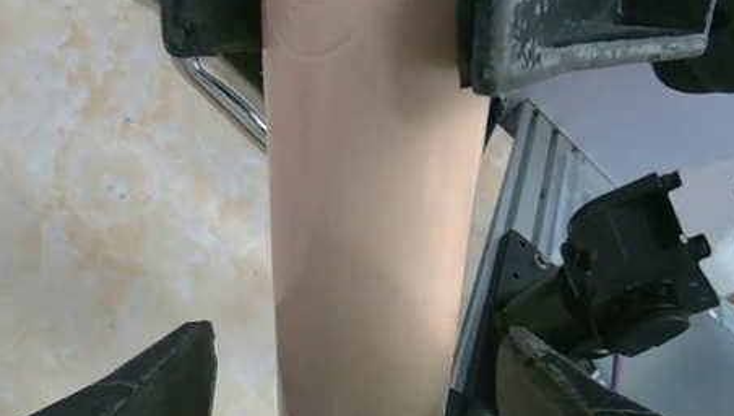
Prompt: The spot at (x=439, y=10): more than 6.5 centimeters from the lens or not?
Response: Yes

Prompt: The spot at (x=155, y=140): more than 19 centimeters from the lens or not?
Response: Yes

Prompt: The spot at (x=33, y=249): more than 50 centimeters from the lens or not?
Response: No

Prompt: The spot at (x=333, y=337): more than 5 centimeters from the lens or not?
Response: Yes

Prompt: The spot at (x=434, y=312): more than 20 centimeters from the lens or not?
Response: No

Prompt: The spot at (x=692, y=155): more than 200 centimeters from the lens or not?
Response: No

